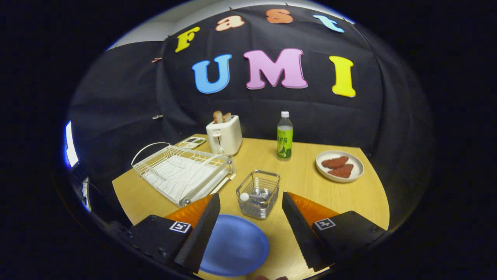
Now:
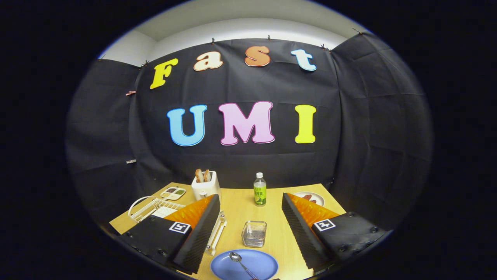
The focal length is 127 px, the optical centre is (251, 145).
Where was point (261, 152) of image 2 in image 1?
[292, 98]
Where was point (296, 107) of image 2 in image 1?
[331, 57]
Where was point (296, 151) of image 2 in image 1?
[334, 103]
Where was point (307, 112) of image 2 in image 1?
[343, 64]
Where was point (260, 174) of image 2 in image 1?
[286, 113]
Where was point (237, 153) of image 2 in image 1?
[265, 98]
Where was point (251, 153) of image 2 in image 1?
[281, 99]
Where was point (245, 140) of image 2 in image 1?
[274, 84]
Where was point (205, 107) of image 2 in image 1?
[229, 56]
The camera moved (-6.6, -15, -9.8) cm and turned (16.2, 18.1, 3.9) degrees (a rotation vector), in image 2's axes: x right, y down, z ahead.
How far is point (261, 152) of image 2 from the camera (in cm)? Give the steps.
In image 1: (292, 98)
Lens distortion: too large to triangulate
Depth ≈ 81.1 cm
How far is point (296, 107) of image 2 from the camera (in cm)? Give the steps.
In image 1: (331, 57)
Lens distortion: too large to triangulate
Depth ≈ 78.2 cm
